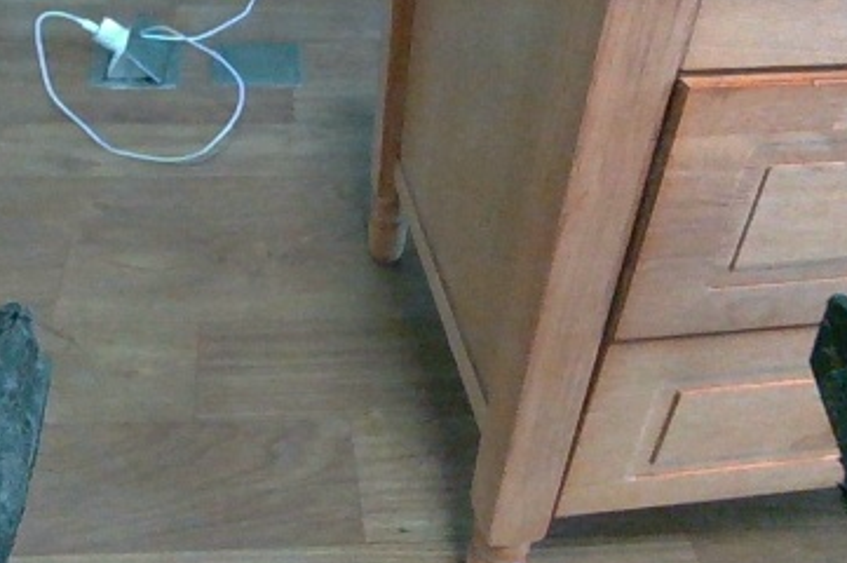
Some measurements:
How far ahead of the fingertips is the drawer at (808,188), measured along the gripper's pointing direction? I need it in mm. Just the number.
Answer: 288
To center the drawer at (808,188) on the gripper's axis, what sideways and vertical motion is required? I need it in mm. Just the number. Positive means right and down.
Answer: [215, 159]
